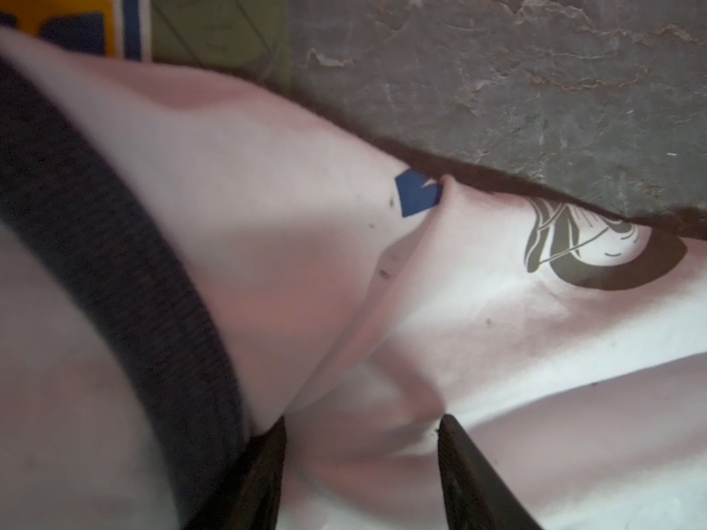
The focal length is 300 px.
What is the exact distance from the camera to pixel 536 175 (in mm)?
124

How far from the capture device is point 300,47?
0.334 feet

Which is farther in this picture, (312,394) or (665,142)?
(665,142)

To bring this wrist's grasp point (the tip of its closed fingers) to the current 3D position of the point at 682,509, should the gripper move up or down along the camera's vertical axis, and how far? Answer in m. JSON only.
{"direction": "down", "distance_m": 0.047}

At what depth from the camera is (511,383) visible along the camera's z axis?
0.346 ft

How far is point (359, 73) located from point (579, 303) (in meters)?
0.117

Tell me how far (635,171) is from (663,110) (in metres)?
0.036

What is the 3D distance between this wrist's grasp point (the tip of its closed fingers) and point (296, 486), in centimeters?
2.5

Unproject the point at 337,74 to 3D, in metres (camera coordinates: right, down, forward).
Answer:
(-0.005, -0.063, 0.105)

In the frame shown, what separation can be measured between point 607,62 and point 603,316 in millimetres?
111

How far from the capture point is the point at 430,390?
100 millimetres

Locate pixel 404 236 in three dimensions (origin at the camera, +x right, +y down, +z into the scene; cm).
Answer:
(1.7, -0.9, 9.8)

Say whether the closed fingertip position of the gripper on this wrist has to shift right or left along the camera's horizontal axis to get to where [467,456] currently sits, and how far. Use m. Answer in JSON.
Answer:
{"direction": "right", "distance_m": 0.027}

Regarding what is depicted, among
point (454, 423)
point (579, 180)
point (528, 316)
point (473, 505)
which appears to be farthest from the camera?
point (579, 180)

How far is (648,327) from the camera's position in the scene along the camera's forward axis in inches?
4.50

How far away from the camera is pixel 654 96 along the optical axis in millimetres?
141

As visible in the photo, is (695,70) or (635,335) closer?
(635,335)

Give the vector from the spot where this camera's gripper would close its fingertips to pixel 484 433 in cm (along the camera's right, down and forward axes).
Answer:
(4.7, 0.8, 1.4)

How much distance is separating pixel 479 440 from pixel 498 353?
31mm

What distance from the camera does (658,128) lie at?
141 millimetres

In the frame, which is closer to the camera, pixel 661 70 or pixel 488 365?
pixel 488 365

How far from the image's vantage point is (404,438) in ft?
0.327

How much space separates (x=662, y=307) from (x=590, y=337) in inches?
1.41

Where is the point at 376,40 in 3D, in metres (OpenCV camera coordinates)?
(0.009, -0.077, 0.109)

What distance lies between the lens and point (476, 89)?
0.389 ft

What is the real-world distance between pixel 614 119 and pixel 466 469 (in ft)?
0.519

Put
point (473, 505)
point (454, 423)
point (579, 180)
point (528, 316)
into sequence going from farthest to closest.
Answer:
1. point (579, 180)
2. point (528, 316)
3. point (454, 423)
4. point (473, 505)
